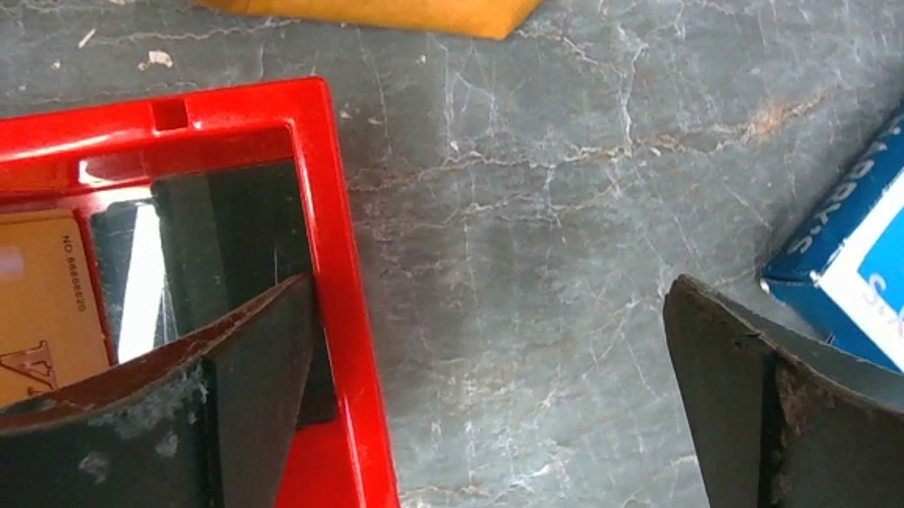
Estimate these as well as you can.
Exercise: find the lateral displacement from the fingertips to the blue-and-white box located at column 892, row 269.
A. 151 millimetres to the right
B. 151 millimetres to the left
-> A.
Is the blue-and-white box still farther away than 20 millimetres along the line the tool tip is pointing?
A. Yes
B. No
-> A.
